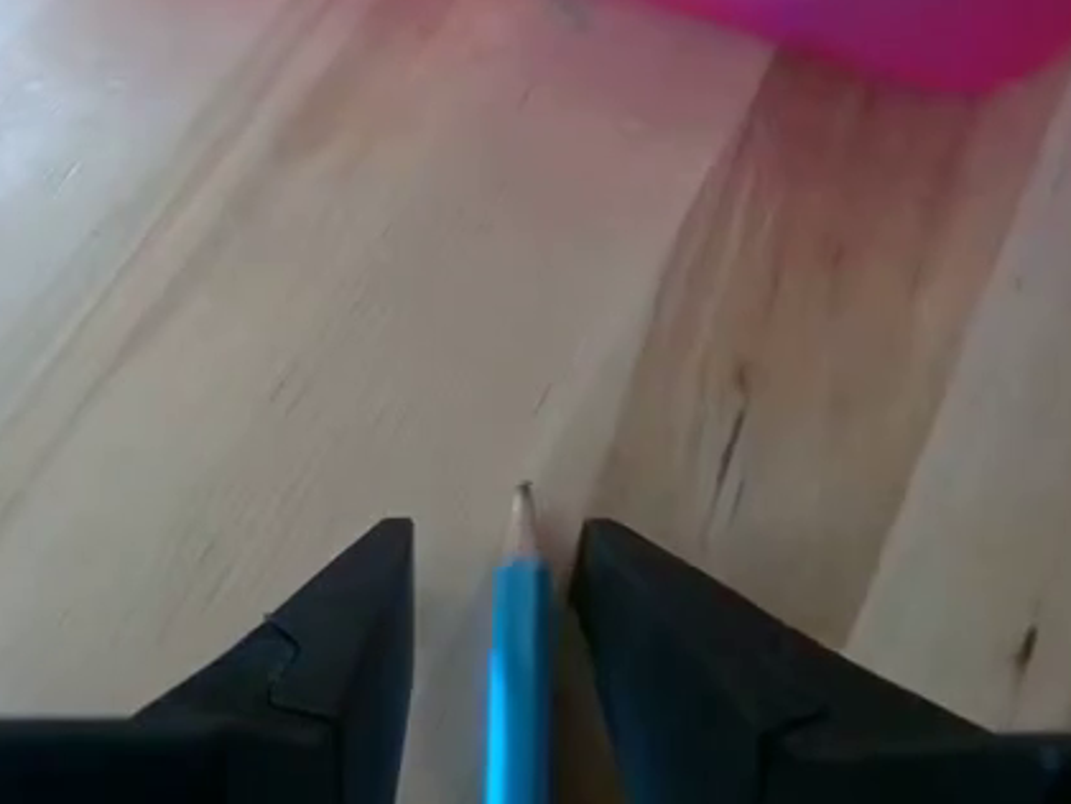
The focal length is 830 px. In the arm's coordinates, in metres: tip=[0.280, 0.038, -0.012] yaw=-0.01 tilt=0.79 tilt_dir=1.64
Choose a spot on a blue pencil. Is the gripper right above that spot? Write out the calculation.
Blue pencil: at (513, 682)
Where the gripper would land: (513, 564)
Gap right in the image ≈ -0.001 m
Gap up in the image ≈ -0.015 m
Image right, in the arm's axes = (cos(yaw), sin(yaw)) = (cos(-0.01), sin(-0.01)) = (1.000, -0.010)
Image up, in the arm's axes = (-sin(yaw), cos(yaw)) = (0.010, 1.000)
Move = gap right × image right + gap up × image up = -0.001 × (1.000, -0.010) + (-0.015) × (0.010, 1.000) = (-0.001, -0.015) m
New position = tip + move = (0.280, 0.038) + (-0.001, -0.015) = (0.279, 0.023) m
Distance to move = √((-0.001)² + (-0.015)²) = 0.015 m
Lined up (within 0.02 m)? 0.015 < 0.02, so yes
